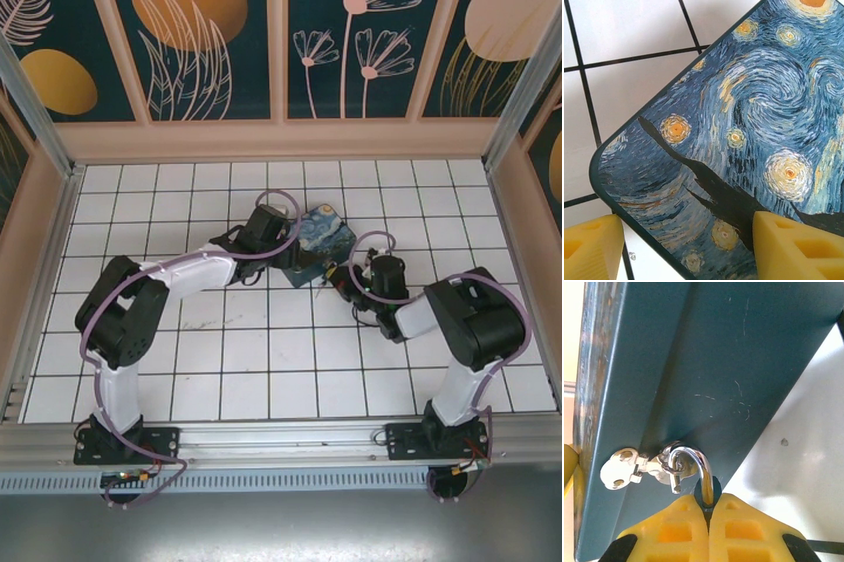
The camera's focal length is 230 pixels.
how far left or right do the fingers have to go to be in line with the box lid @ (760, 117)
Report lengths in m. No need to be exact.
right by 0.03 m

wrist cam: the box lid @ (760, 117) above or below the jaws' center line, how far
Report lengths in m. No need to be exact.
up by 0.03 m

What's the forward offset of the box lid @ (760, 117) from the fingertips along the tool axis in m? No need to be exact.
0.03 m

